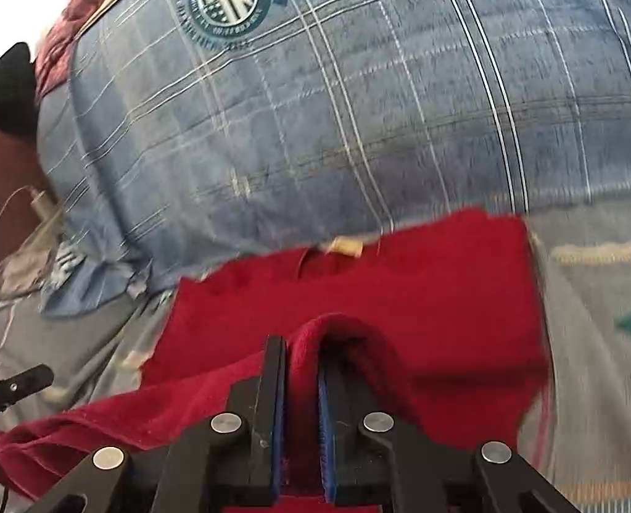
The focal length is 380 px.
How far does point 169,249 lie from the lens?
1.843ft

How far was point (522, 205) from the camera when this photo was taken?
354 mm

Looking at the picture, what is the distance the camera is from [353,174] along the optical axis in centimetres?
40.6

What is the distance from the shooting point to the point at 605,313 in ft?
0.679

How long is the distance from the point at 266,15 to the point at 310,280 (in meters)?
0.302

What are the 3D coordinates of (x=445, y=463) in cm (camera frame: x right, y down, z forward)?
(2.8, 4.3, 6.8)

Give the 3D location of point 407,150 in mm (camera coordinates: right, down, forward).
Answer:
(95, -107, 372)

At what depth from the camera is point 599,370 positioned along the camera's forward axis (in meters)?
0.174

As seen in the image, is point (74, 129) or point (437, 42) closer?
point (437, 42)

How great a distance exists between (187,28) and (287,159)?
0.224 meters

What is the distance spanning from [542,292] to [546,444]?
0.114 metres

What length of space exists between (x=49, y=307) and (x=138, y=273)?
169mm

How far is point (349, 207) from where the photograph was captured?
432 millimetres

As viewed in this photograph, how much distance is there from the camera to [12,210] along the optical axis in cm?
60.5

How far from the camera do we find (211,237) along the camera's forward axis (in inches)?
20.06

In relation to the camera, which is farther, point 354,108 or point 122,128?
point 122,128

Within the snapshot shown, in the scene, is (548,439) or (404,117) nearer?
(548,439)
